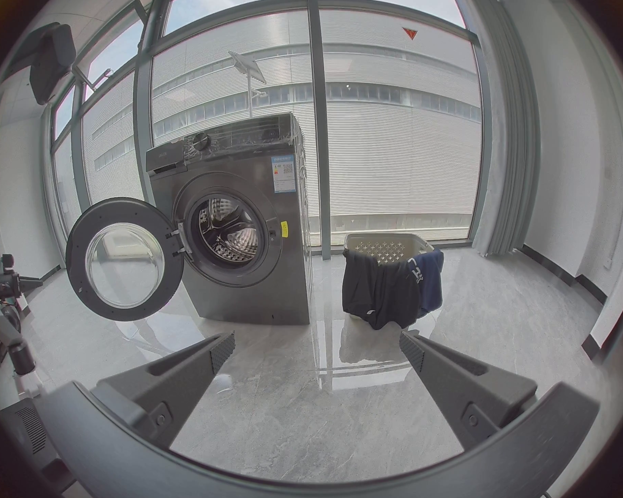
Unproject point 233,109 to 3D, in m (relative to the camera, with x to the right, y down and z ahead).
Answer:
(-0.559, -0.998, 0.994)

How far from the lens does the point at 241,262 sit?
2.288 feet

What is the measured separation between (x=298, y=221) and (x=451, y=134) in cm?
152.0

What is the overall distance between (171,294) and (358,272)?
2.450 feet

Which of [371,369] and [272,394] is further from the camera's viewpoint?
[371,369]

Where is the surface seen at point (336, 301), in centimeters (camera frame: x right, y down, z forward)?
(13.3, 28.5, 93.5)

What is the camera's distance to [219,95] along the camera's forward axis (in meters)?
0.941

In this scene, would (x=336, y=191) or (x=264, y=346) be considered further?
(x=336, y=191)

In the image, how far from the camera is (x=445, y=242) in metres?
1.397

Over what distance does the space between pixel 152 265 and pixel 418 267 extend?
37.91 inches

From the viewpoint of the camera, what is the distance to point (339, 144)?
1139 mm

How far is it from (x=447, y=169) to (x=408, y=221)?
0.575m

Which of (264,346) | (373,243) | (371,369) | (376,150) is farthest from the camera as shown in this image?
(376,150)

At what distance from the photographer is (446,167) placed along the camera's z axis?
1.166 metres

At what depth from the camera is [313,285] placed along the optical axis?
3.537 ft

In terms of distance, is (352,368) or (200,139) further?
(352,368)

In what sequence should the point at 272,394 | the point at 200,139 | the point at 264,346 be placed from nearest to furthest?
1. the point at 200,139
2. the point at 272,394
3. the point at 264,346

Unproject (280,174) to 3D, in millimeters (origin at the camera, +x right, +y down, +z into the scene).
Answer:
(-92, -223, 502)

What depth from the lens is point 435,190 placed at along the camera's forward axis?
4.131 feet

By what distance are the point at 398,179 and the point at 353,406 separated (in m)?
1.418

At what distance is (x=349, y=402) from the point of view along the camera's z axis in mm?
469

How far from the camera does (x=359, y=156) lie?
1172 millimetres

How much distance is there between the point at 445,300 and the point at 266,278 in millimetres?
950
